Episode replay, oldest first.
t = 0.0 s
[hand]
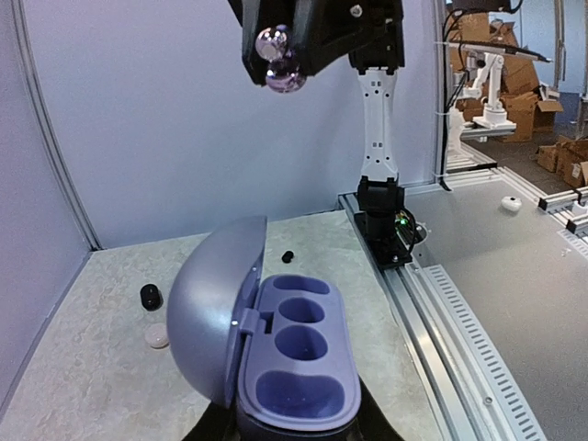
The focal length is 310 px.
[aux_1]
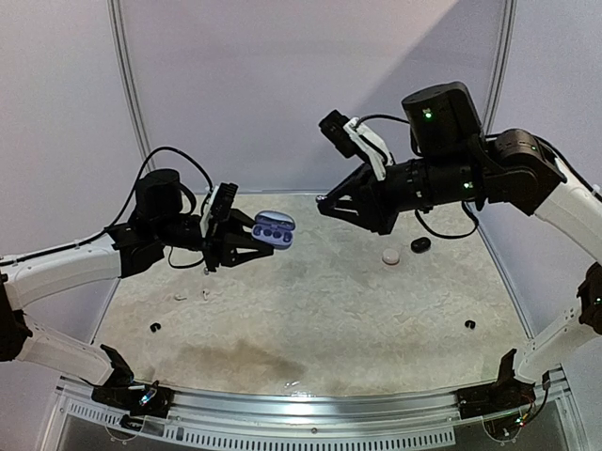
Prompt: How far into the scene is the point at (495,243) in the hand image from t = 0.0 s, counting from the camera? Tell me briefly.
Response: 0.558 m or so.

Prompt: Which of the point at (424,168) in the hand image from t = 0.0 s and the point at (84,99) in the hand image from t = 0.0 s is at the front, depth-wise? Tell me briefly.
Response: That's the point at (84,99) in the hand image from t = 0.0 s.

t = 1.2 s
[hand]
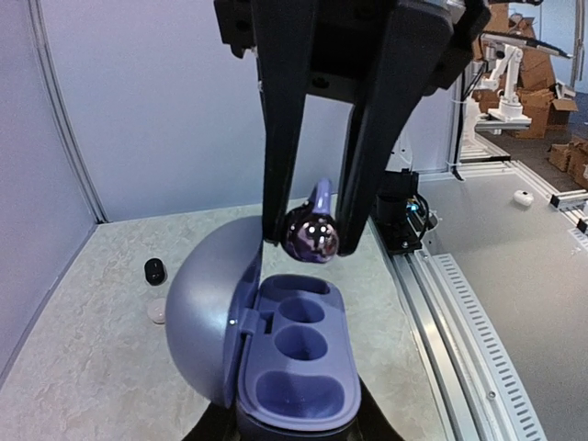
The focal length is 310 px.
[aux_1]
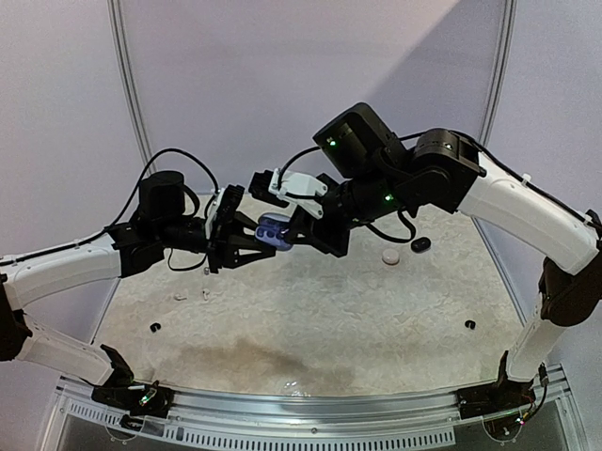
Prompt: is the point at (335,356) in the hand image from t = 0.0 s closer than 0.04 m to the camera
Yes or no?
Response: no

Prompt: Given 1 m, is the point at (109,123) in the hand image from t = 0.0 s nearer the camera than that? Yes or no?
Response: yes

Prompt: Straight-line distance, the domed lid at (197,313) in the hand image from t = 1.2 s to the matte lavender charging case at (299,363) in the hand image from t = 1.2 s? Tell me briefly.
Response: Around 0.025 m, point to point.

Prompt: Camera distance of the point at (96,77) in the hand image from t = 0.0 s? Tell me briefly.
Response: The depth is 0.607 m.

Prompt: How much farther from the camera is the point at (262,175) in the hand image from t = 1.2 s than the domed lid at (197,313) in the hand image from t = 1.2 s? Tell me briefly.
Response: Approximately 0.721 m.

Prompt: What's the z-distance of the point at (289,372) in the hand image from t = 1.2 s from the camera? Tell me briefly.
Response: Looks like 0.064 m.

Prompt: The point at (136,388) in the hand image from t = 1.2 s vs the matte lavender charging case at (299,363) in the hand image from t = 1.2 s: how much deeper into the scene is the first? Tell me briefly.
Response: That's about 0.299 m.

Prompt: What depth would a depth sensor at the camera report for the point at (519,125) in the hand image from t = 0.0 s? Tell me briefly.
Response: Depth: 3.046 m.

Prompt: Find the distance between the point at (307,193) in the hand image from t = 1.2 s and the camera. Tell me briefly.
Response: Depth: 0.821 m.

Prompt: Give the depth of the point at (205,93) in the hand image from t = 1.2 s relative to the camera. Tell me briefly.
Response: Around 0.667 m.

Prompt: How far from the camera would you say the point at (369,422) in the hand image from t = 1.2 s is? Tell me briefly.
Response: It's 0.061 m away.

